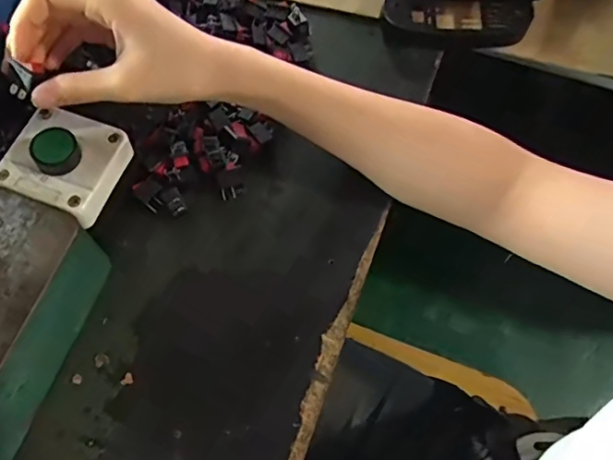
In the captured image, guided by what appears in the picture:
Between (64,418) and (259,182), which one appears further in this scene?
(259,182)

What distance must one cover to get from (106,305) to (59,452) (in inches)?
3.77

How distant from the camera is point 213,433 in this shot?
32.1 centimetres

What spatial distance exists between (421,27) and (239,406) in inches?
12.46

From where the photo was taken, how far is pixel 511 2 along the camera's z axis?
1.449 ft

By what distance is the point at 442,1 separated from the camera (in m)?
0.451

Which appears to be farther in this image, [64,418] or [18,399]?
[64,418]

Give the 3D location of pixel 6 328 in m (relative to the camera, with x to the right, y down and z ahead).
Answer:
(-0.163, 0.053, 0.277)

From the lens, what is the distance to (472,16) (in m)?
0.447

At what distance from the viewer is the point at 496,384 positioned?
64.5 cm

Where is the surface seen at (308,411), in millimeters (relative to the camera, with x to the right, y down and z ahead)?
(1, 114, 333)

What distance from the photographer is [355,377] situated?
55.4 cm

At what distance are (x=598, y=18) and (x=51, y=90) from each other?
0.412m

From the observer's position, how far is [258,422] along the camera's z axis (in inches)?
12.79

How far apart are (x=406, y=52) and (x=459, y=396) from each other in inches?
12.80

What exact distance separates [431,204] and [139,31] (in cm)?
22.4

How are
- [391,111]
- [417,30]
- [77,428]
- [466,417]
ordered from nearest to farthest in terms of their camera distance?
[77,428] → [391,111] → [417,30] → [466,417]

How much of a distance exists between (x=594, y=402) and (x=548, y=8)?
82.7 cm

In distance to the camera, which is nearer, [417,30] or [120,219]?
[120,219]

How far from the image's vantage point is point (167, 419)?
12.74 inches

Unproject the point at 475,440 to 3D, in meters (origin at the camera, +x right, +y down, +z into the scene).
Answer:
(0.139, 0.173, 0.446)

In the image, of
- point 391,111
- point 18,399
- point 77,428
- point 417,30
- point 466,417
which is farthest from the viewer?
point 466,417

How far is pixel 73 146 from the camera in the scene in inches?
12.95
